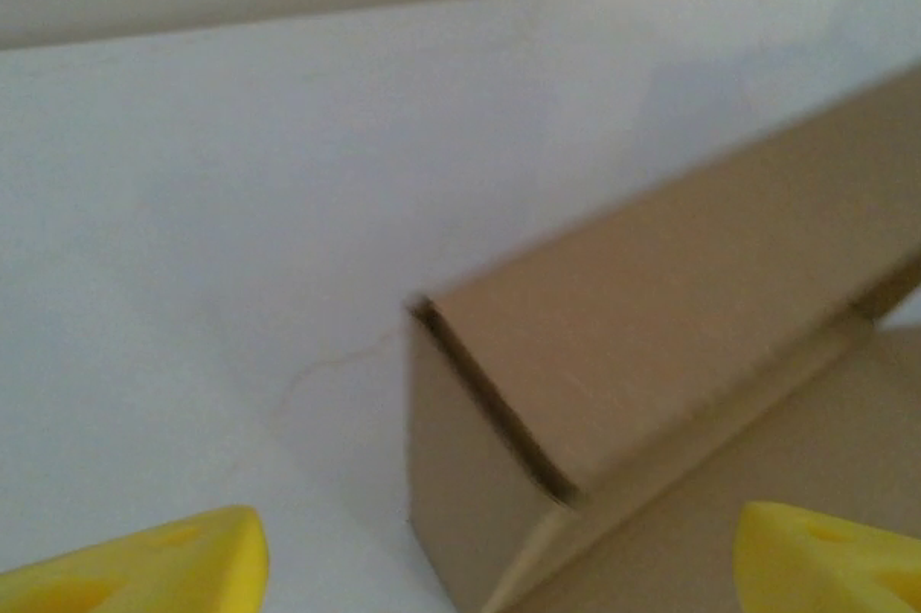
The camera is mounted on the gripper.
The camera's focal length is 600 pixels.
Query: in this photo, which way does the cardboard at pixel (872,442) have to slide to end up at the box at pixel (584,372): right or left?
Result: left
Query: Tell me: is the cardboard at pixel (872,442) closer to or farther from the camera than the box at pixel (584,372)?
Result: farther
